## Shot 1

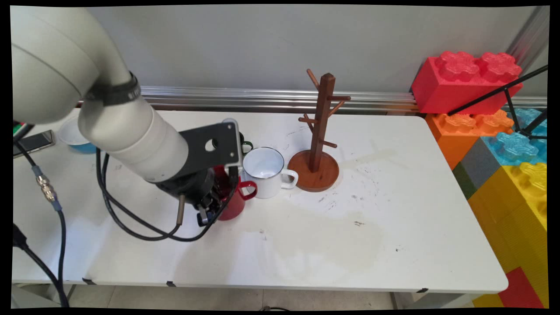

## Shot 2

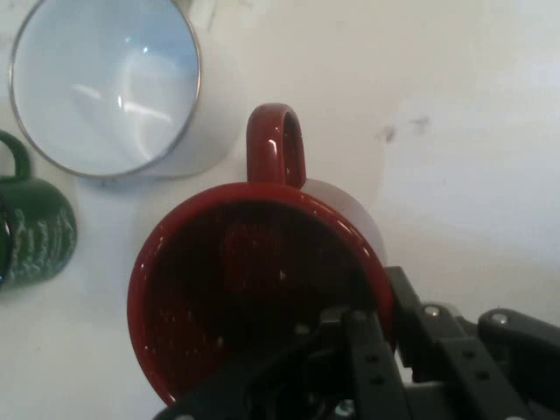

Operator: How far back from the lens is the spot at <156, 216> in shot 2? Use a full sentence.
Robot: The distance from the camera to the spot at <156, 216> in shot 2 is 36.9 centimeters.
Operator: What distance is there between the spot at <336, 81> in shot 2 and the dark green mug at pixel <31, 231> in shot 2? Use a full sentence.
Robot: Measured in 3D, the distance from the spot at <336, 81> in shot 2 to the dark green mug at pixel <31, 231> in shot 2 is 21.4 centimeters.
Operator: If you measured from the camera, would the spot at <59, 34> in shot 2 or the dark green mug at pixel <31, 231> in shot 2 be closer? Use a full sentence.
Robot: Out of the spot at <59, 34> in shot 2 and the dark green mug at pixel <31, 231> in shot 2, closest to the camera is the spot at <59, 34> in shot 2.
